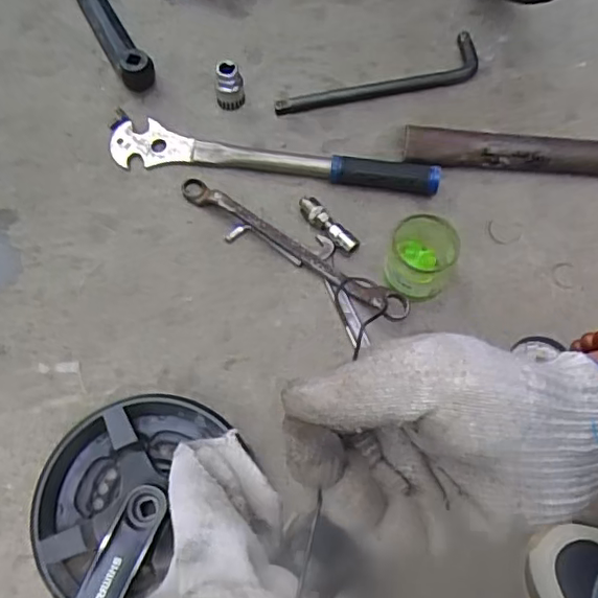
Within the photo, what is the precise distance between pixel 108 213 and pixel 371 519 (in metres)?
0.50

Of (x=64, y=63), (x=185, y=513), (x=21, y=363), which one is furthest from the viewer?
(x=64, y=63)

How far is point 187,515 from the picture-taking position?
0.25m

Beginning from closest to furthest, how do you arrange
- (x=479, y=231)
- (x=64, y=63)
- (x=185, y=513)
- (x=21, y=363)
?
(x=185, y=513) → (x=21, y=363) → (x=479, y=231) → (x=64, y=63)

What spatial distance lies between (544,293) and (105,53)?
56.5 cm

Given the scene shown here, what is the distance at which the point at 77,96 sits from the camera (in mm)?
717

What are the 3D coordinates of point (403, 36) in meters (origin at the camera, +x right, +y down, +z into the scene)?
(0.127, -0.322, 0.764)

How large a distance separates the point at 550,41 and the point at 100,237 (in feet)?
1.91

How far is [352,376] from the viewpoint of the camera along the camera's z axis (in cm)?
26.5

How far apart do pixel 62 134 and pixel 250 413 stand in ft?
1.25

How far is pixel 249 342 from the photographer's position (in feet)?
1.95

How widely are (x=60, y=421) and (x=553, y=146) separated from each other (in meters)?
0.56

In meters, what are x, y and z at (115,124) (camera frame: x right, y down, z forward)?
(-0.201, -0.191, 0.685)

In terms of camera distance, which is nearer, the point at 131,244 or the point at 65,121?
the point at 131,244

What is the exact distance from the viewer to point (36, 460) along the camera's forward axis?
550 mm

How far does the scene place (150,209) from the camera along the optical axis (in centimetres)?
65.2

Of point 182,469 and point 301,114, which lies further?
point 301,114

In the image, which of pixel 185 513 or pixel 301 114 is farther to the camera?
pixel 301 114

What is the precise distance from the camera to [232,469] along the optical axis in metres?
0.32

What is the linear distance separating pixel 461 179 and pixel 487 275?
113 mm

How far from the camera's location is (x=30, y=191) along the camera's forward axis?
2.152 ft

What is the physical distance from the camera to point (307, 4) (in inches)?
30.54

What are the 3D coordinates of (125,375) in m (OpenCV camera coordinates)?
(-0.160, 0.071, 0.578)
